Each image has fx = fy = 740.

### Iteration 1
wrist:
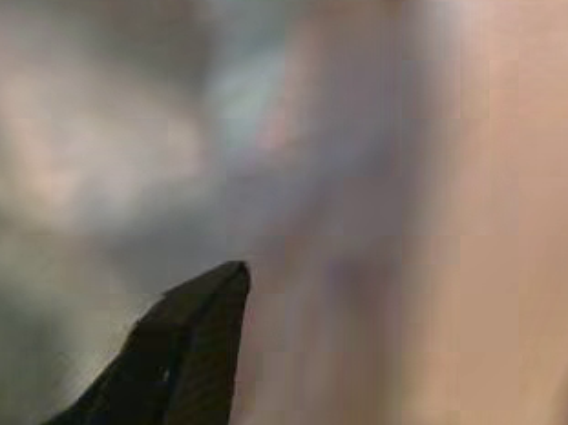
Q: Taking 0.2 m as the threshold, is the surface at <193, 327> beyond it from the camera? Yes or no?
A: no

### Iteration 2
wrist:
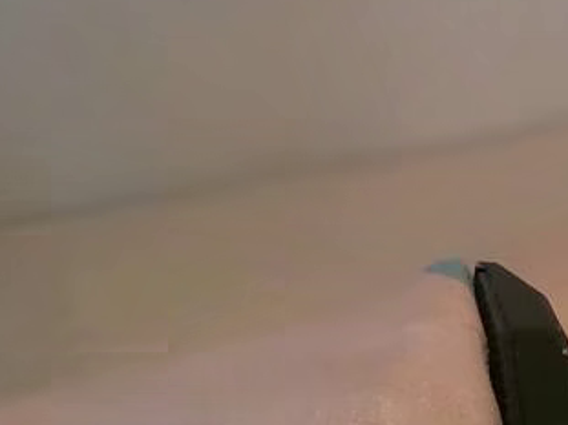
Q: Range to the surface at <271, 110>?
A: about 0.906 m

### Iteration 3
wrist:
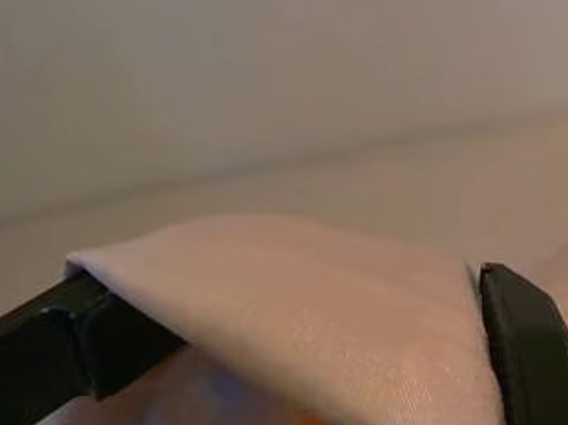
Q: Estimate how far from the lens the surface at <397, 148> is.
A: about 0.940 m
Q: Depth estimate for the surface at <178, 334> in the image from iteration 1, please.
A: about 0.088 m
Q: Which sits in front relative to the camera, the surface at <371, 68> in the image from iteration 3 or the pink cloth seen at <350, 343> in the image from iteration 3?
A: the pink cloth seen at <350, 343> in the image from iteration 3

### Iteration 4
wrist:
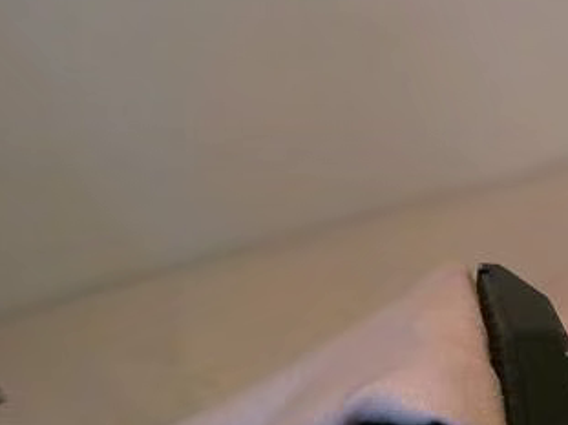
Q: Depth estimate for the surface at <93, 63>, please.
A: about 0.939 m
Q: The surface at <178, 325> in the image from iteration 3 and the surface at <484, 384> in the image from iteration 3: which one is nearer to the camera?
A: the surface at <484, 384> in the image from iteration 3
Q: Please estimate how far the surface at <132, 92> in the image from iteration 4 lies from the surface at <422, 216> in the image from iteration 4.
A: about 0.394 m
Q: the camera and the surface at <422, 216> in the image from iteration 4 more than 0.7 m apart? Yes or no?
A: yes
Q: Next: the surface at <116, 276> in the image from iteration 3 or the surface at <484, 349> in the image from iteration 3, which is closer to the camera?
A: the surface at <484, 349> in the image from iteration 3
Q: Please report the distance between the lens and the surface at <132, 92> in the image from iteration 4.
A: about 0.951 m
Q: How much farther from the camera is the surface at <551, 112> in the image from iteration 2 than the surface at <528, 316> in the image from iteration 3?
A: 0.788 m
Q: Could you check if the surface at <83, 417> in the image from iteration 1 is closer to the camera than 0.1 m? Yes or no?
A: yes
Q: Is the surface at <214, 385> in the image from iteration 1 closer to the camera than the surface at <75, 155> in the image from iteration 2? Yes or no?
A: yes
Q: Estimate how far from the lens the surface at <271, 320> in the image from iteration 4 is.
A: about 0.889 m
